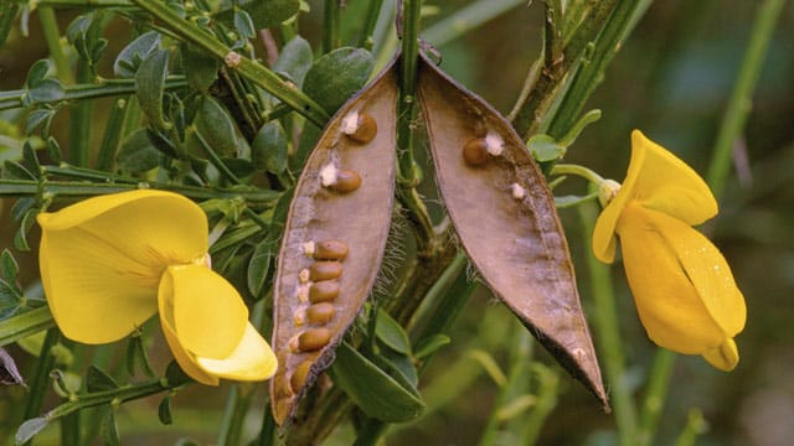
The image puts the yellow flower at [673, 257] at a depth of 19.2 centimetres.
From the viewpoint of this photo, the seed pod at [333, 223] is 19.0 centimetres away.
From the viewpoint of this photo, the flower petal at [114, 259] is 18.8 centimetres away.
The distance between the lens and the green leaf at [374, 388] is 20.0 centimetres.
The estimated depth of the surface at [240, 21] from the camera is 18.9 centimetres.
